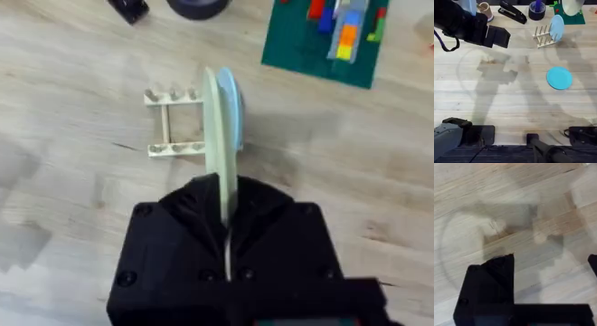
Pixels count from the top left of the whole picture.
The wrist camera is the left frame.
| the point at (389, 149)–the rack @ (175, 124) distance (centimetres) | 30.4 |
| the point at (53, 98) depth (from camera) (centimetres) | 44.2 |
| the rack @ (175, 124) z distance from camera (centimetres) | 45.0 |
